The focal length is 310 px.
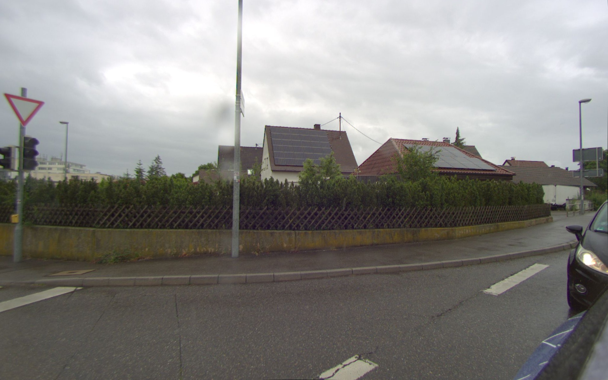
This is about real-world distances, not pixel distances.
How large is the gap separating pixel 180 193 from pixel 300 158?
77.1ft

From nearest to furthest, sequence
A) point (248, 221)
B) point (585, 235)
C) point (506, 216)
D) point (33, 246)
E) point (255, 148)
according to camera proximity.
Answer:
point (585, 235), point (248, 221), point (33, 246), point (506, 216), point (255, 148)

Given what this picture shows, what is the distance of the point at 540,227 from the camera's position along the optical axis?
11.8 m

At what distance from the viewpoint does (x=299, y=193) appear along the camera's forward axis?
8.51m

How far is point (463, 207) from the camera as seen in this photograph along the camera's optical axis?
10.2 metres

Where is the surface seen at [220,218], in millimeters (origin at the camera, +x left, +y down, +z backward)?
(1987, 783, -7824)

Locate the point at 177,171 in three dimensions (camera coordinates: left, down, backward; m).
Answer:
(15.35, -1.78, -39.51)

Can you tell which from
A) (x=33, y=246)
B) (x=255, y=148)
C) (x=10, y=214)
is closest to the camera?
(x=33, y=246)

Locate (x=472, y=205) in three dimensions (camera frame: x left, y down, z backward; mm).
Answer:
(-5867, 608, -10674)

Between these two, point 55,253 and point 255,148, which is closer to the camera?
point 55,253

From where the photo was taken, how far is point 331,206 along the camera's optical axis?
8.12 m

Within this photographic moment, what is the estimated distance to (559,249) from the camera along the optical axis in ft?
26.7

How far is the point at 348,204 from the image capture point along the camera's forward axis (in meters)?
8.63

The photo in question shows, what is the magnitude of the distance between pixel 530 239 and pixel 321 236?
6091 mm

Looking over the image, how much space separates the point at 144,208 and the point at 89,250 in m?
1.65

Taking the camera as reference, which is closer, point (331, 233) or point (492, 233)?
point (331, 233)

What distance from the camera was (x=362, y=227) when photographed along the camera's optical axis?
29.1 ft

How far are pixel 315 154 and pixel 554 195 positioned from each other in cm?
2349

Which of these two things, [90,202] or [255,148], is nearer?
[90,202]

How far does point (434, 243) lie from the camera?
8.75 m

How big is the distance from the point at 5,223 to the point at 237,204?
7035 millimetres

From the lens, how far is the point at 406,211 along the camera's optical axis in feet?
29.1

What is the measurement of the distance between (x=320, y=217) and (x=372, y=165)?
1538cm
